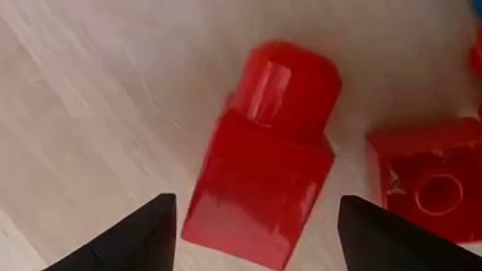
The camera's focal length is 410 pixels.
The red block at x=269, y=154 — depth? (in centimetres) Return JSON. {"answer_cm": 10.9}
